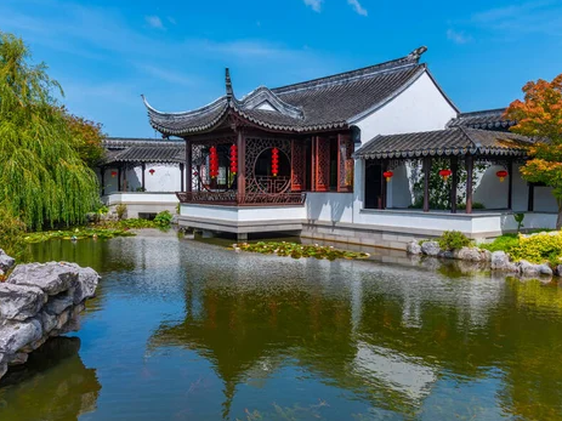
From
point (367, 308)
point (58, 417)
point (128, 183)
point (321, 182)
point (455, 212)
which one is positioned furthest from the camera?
point (128, 183)

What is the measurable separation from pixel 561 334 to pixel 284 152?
1081 centimetres

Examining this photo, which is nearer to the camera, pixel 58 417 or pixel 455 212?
pixel 58 417

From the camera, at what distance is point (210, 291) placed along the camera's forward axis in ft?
29.0

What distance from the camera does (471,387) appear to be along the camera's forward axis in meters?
5.16

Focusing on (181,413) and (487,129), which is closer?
(181,413)

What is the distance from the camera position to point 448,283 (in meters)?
9.76

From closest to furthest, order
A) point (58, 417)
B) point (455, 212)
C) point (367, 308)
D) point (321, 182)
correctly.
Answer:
point (58, 417) → point (367, 308) → point (455, 212) → point (321, 182)

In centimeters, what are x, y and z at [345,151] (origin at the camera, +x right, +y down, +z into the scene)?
(185, -172, 1543)

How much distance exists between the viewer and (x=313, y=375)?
5396mm

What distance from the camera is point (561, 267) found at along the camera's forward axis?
34.7ft

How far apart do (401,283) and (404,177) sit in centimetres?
710

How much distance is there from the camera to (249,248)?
13704 mm

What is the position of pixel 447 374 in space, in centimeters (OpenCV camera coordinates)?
(168, 166, 548)

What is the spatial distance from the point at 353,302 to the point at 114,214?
47.8ft

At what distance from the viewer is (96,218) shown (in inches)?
772

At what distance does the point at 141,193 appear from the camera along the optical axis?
21.4m

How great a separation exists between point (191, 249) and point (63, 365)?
8.28 meters

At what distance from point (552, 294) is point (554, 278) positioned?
152 cm

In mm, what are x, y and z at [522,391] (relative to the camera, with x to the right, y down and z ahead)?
(2264, 1697, 5109)

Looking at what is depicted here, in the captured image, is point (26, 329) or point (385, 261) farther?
point (385, 261)

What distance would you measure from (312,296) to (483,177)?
32.1 ft

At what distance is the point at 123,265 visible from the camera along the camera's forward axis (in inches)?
446
